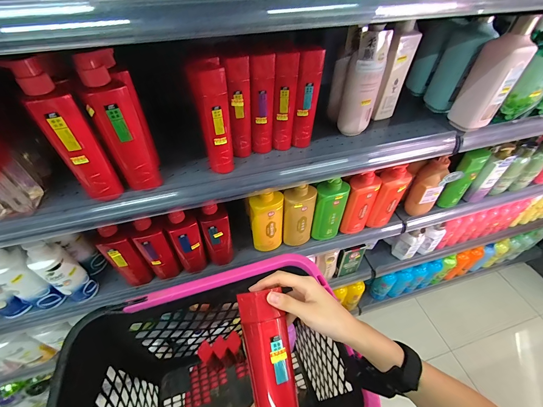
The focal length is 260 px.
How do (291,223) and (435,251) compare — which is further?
(435,251)

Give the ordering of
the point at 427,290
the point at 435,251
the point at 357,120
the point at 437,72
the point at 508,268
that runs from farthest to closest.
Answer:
the point at 508,268 > the point at 427,290 > the point at 435,251 > the point at 437,72 > the point at 357,120

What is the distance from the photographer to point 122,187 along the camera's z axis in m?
0.486

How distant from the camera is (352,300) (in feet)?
4.091

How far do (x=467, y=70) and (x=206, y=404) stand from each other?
114.6cm

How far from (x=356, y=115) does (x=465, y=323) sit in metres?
2.015

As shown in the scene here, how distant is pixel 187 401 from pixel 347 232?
28.73 inches

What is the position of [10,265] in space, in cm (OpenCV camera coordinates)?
(-55.0, 13.1, 55.1)

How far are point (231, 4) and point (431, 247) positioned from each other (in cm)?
115.8

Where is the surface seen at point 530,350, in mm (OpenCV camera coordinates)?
(1632, 927, 1647)

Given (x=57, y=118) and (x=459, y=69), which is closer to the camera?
(x=57, y=118)

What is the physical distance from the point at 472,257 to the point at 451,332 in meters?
0.973

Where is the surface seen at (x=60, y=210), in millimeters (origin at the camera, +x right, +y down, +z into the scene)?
(-374, 13, 463)

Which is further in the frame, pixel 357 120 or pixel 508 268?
pixel 508 268

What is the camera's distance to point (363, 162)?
61.9cm

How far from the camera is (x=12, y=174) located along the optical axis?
43.6 centimetres

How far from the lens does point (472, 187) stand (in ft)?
2.797

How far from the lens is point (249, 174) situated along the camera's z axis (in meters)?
0.579

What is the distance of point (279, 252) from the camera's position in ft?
2.632

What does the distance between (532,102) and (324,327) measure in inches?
27.86

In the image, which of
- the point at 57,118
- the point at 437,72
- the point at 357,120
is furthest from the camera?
the point at 437,72

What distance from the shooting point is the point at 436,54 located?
2.146 feet

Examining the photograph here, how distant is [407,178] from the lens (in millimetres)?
710
